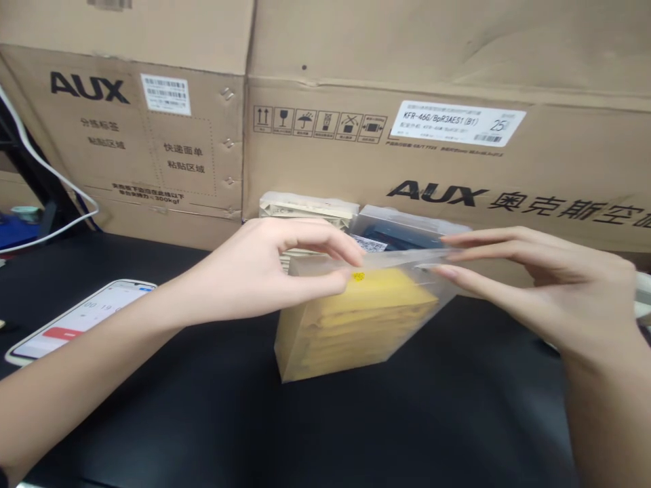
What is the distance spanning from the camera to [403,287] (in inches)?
7.18

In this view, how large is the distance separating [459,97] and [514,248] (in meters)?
0.261

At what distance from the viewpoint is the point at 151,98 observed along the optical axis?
0.883 feet

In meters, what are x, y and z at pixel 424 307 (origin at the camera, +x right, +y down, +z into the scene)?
(0.088, 0.075, 0.208)

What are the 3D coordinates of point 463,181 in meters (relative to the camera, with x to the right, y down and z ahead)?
(0.192, -0.118, 0.338)

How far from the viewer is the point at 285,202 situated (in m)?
0.325

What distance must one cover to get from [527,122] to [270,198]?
1.119ft

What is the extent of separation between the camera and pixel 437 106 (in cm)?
28.7

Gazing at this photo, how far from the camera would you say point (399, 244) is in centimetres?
33.4

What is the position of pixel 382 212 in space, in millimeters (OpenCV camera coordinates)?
(80, -61, 328)

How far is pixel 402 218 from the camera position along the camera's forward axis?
317 mm

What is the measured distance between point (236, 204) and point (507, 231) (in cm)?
36.8

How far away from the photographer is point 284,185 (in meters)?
0.355

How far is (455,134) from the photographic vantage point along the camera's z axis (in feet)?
0.995

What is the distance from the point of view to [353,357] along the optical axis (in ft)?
0.816
